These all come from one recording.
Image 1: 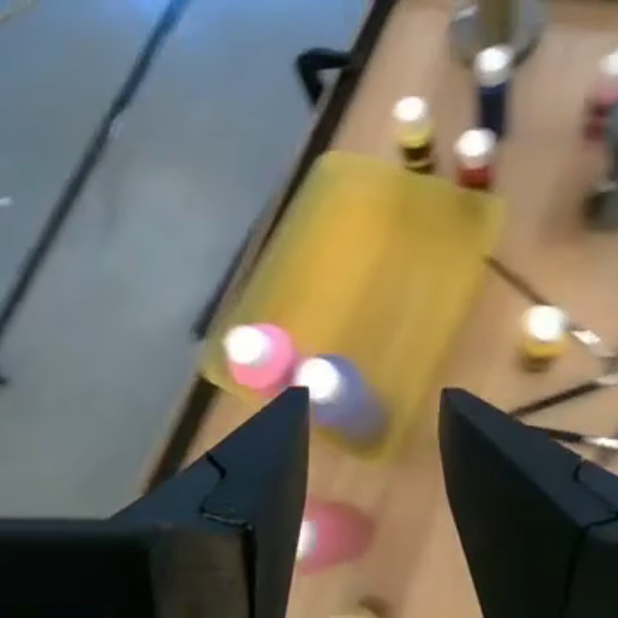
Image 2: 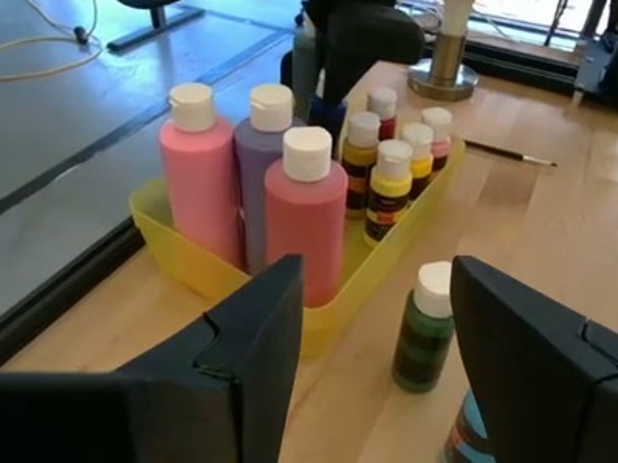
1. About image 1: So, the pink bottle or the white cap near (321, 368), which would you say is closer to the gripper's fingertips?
The white cap.
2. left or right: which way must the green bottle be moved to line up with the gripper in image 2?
Left.
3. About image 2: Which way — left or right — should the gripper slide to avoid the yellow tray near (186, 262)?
Right.
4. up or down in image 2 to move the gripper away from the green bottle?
Up.
